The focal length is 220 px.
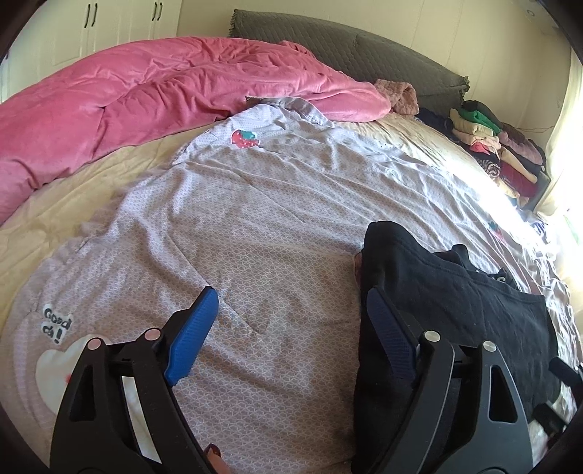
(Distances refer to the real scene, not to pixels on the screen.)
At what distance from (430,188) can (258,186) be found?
1.043 ft

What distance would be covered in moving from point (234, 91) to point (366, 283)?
21.11 inches

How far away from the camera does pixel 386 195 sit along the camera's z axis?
310 mm

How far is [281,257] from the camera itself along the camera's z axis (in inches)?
7.83

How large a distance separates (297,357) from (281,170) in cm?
24.5

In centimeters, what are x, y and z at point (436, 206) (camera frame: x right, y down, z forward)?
(24.3, -4.3, 31.9)

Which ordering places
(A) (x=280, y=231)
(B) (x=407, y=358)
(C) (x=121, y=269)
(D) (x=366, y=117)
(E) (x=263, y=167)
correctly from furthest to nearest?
(D) (x=366, y=117) → (E) (x=263, y=167) → (A) (x=280, y=231) → (C) (x=121, y=269) → (B) (x=407, y=358)

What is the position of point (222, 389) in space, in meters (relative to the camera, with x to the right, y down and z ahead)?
(-0.044, 0.100, 0.113)

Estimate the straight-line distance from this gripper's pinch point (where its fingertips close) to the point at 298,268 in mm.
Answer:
65

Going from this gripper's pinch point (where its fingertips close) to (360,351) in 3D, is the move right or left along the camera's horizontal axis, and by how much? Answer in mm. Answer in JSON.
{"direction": "right", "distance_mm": 50}

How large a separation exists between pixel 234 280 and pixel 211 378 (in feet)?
0.26

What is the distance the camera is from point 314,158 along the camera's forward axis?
357 millimetres

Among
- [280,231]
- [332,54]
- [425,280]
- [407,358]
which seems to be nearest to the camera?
[407,358]

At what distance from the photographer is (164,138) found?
1.244ft

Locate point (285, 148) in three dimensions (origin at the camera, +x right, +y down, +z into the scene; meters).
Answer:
(-0.011, -0.146, 0.372)

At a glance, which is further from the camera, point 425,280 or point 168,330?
point 425,280

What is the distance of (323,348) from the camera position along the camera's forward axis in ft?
0.49

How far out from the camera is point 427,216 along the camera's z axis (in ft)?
0.99

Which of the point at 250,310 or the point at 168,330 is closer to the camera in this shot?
the point at 168,330

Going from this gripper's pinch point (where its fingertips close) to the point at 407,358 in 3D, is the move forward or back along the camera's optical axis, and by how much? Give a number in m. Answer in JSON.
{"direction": "back", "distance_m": 0.067}

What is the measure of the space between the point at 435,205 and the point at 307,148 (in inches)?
9.51

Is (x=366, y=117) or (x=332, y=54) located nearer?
(x=366, y=117)

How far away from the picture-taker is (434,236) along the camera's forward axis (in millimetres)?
275

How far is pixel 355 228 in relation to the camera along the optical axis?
246 millimetres

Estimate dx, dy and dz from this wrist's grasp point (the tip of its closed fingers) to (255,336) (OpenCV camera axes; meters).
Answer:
(-0.025, 0.039, 0.015)

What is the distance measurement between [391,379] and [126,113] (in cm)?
57.5

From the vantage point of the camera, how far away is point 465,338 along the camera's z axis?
0.454 ft
